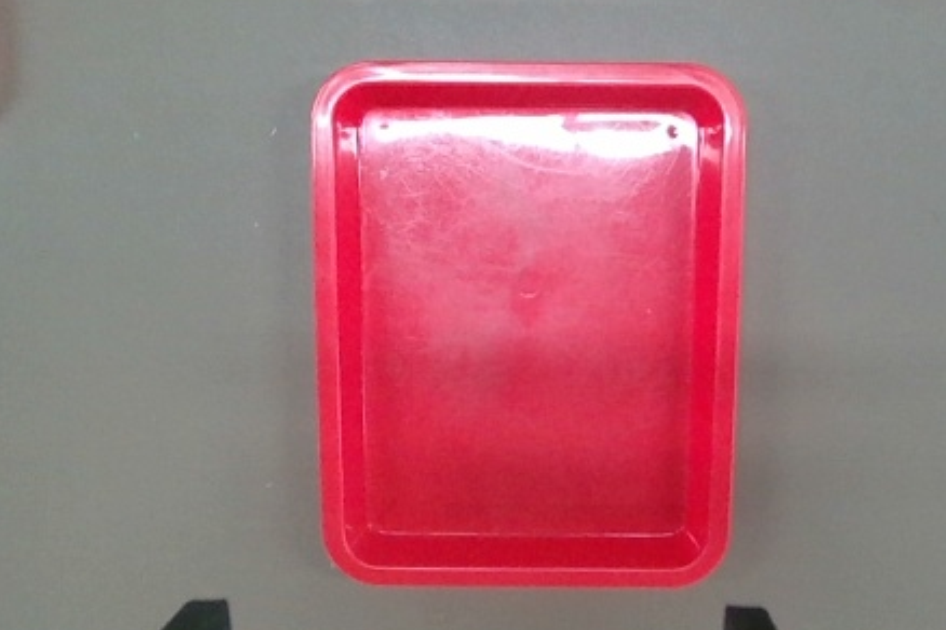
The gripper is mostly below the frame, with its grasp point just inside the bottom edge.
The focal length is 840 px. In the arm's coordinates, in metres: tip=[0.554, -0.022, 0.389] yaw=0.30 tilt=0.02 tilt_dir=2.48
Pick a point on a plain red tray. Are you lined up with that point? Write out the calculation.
Plain red tray: at (528, 225)
Spot straight below the gripper: (525, 350)
Gap right in the picture ~ 0.003 m
Gap up in the picture ~ 0.082 m
Picture right, in the arm's axes = (cos(yaw), sin(yaw)) = (cos(0.30), sin(0.30)) = (0.955, 0.296)
Picture up, in the arm's axes = (-sin(yaw), cos(yaw)) = (-0.296, 0.955)
Move = gap right * picture right + gap up * picture up = 0.003 * (0.955, 0.296) + 0.082 * (-0.296, 0.955) = (-0.021, 0.079) m
Target = tip + move = (0.554, -0.022) + (-0.021, 0.079) = (0.533, 0.057) m
Distance to move = sqrt((-0.021)**2 + 0.079**2) = 0.082 m
Lined up (within 0.02 m)? 0.082 >= 0.02, so no
